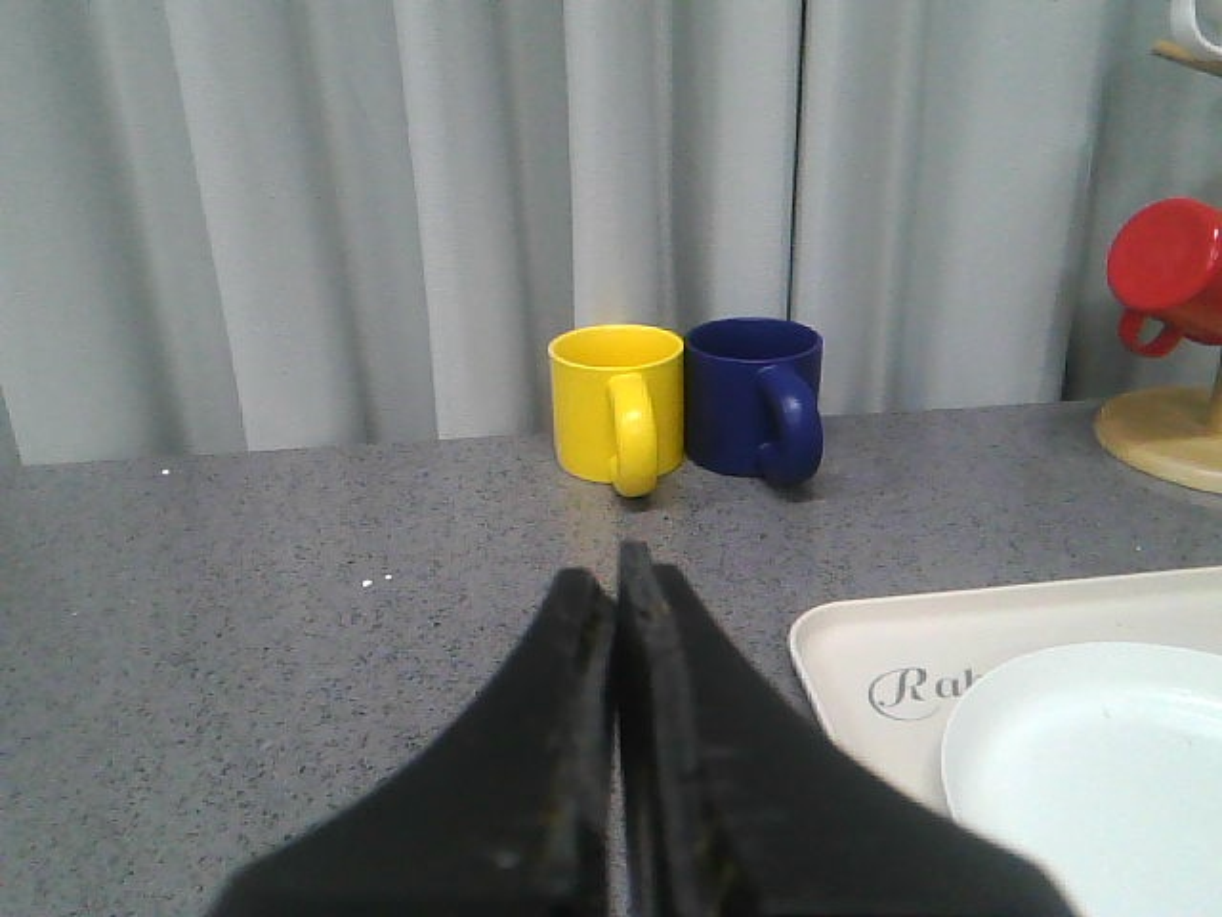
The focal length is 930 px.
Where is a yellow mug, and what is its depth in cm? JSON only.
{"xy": [617, 373], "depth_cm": 56.9}
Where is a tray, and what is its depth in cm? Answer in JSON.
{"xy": [884, 667], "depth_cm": 42.4}
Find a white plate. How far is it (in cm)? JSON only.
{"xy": [1083, 749], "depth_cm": 37.4}
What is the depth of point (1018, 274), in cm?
65.2
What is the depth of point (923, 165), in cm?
63.3
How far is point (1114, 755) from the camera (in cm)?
37.0
